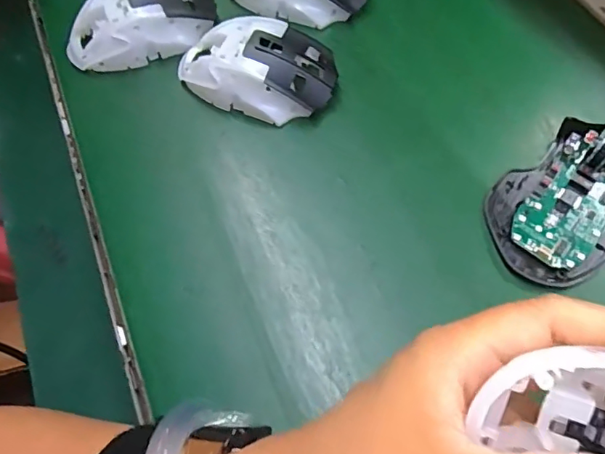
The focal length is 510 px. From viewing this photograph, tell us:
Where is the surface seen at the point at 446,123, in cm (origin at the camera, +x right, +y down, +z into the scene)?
(10.1, -7.3, 35.1)

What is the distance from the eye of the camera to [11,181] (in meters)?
0.319

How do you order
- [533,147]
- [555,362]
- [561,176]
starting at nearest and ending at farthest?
[555,362] < [561,176] < [533,147]

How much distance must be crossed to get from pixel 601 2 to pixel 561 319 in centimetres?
33.3

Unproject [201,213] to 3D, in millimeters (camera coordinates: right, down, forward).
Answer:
(-64, -9, 322)

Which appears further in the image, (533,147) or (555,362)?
(533,147)

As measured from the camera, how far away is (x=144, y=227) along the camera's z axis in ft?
1.054

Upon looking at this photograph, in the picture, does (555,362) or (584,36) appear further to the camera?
(584,36)

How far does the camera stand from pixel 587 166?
30.6cm

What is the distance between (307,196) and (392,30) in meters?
0.155

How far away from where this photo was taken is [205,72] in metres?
0.344

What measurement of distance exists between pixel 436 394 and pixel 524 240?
164 millimetres

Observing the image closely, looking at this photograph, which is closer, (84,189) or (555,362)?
(555,362)

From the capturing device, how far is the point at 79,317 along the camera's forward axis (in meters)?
0.298

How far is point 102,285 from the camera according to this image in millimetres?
305

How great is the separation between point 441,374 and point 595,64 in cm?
31.0

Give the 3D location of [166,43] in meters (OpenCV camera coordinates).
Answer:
(-0.101, -0.137, 0.370)

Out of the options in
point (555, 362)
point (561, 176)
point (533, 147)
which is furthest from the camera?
point (533, 147)

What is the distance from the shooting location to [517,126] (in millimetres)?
350

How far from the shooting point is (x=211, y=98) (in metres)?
0.349

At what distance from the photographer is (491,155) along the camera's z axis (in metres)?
0.343

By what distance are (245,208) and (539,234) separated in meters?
0.176

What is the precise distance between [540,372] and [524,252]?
14.7 cm
